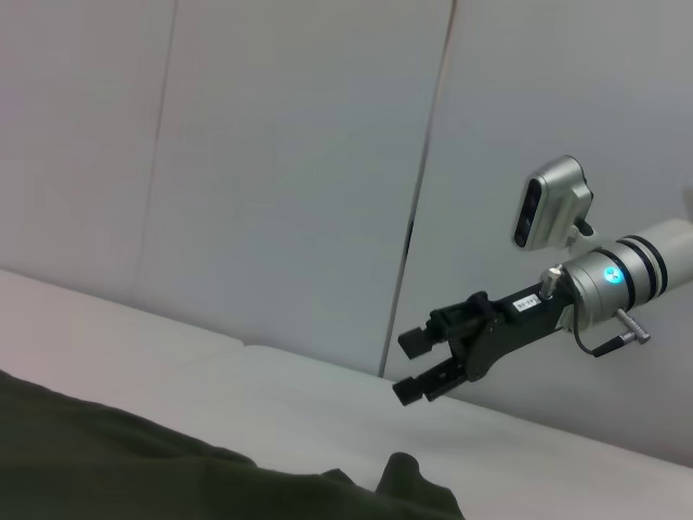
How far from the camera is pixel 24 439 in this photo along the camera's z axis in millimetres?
498

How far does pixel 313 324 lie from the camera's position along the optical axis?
0.88 metres

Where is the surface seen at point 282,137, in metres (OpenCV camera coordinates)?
(-0.076, -0.170, 0.877)

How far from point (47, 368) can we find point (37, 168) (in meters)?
0.45

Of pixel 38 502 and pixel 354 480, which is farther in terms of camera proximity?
pixel 354 480

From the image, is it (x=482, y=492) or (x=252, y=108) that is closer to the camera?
(x=482, y=492)

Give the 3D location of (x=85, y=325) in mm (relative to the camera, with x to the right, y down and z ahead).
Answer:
(-318, 76, 832)

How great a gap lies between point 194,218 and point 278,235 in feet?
0.43

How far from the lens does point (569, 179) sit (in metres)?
0.58

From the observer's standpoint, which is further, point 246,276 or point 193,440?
point 246,276

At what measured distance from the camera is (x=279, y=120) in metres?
0.88

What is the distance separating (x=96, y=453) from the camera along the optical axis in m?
0.49

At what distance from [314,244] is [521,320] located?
0.37 m

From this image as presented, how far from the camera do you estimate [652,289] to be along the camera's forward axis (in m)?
0.58

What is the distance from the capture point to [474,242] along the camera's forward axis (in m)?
0.80

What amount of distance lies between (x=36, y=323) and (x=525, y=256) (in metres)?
0.59

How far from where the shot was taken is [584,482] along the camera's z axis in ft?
2.03
